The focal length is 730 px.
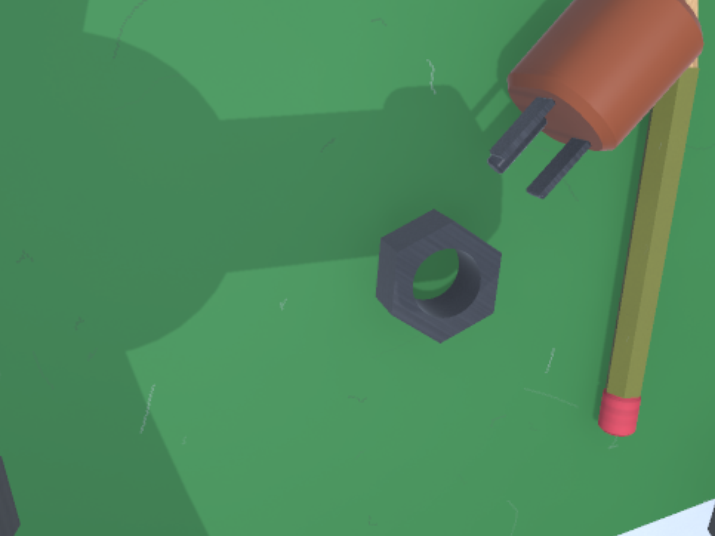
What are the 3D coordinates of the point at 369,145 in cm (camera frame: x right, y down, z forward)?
(0.3, -2.8, 16.8)

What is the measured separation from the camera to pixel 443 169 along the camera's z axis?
174 millimetres

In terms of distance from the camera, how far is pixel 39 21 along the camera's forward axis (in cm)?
14.5

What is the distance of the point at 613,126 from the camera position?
0.145 metres

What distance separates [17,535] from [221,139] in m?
0.106

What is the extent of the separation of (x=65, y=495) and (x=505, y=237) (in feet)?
0.406

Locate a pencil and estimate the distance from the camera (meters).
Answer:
[649, 245], 0.184 meters

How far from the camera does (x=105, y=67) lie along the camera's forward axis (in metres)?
0.150

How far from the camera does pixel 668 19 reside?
14.1 cm

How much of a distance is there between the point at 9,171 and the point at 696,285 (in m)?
0.176

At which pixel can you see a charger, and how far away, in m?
(598, 73), 0.142 m

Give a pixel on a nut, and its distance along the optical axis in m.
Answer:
(458, 298), 0.177 m

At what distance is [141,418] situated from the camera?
172mm

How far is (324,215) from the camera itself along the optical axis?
170 mm

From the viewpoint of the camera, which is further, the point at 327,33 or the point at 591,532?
the point at 591,532

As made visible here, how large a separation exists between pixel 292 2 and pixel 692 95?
9.7cm

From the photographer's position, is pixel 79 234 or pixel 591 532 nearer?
pixel 79 234

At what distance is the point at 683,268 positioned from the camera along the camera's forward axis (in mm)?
200

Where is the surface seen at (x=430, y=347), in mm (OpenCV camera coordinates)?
(19, 20, 187)
